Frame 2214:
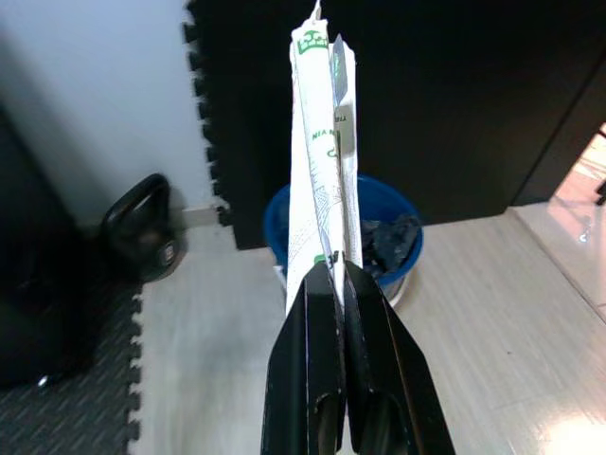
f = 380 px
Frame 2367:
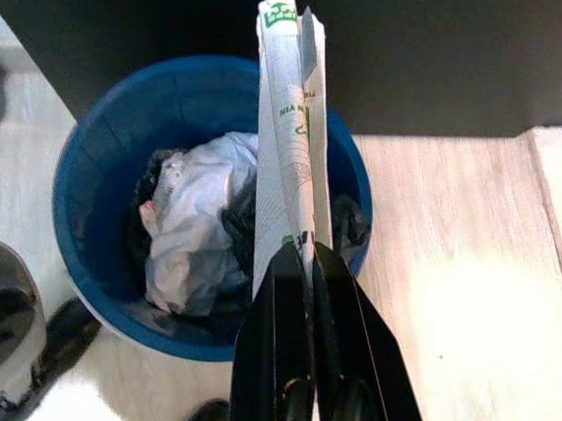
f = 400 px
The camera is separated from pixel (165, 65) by 16 inches.
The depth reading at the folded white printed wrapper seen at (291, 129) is 5 inches.
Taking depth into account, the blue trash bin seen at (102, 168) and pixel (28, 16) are 7 inches apart.
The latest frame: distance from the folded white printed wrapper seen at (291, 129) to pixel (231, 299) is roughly 16 inches
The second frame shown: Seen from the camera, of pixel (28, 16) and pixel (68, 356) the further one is pixel (68, 356).
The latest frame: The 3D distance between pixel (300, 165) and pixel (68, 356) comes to 23 inches.
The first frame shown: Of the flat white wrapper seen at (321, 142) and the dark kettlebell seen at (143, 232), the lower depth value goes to the flat white wrapper.
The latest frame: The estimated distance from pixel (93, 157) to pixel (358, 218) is 11 inches.
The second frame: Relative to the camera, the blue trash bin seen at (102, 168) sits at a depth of 17 inches.
